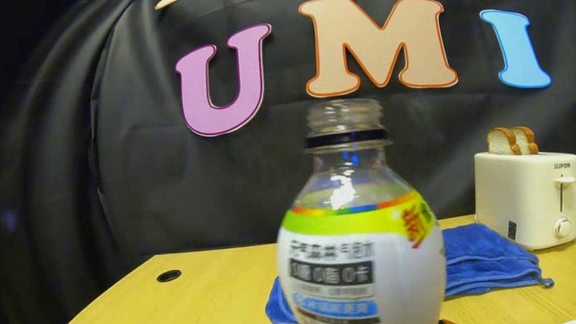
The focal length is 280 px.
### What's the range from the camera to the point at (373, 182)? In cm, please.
8.1 cm

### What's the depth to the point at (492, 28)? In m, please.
0.522 m

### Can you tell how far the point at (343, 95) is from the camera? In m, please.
0.583 m

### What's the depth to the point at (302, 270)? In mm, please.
75 mm

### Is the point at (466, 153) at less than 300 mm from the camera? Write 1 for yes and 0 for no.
0

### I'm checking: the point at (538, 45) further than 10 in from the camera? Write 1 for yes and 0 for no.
1

